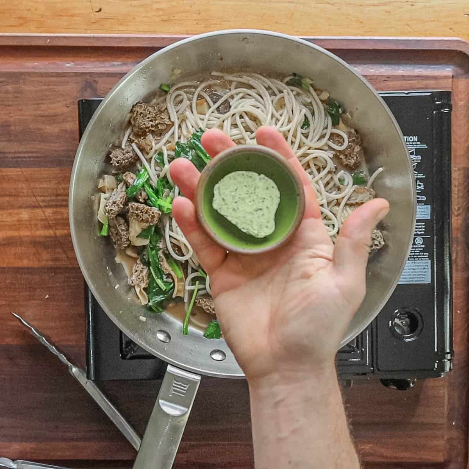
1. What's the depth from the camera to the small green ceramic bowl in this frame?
21 inches.
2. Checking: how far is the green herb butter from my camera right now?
21 inches.
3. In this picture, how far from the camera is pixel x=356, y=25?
26 inches.
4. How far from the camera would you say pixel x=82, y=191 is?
23 inches.
